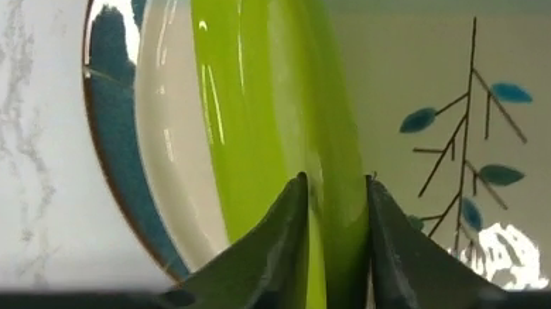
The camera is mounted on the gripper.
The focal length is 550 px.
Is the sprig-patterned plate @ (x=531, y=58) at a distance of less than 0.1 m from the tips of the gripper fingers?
yes
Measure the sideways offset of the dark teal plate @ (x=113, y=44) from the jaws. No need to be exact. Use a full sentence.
Measured left/right from the fingertips, the dark teal plate @ (x=113, y=44) sits 0.10 m left.
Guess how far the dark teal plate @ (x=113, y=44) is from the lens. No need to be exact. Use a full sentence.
The z-distance from the camera to the dark teal plate @ (x=113, y=44) is 0.24 m.
